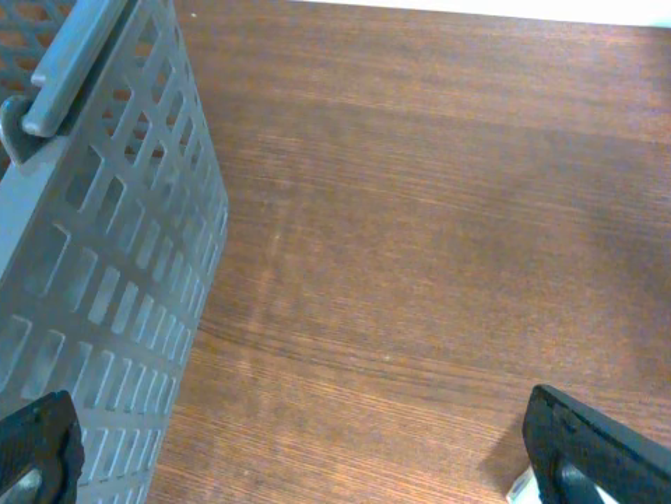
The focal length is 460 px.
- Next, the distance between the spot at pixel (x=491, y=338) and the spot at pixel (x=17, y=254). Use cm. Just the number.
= 34.1
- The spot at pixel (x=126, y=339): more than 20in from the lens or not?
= No
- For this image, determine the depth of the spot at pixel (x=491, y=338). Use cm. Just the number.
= 37.8
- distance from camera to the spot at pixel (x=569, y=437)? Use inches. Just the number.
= 3.2
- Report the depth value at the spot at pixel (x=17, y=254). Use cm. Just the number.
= 12.9
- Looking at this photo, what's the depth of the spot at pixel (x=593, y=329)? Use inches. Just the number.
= 14.8
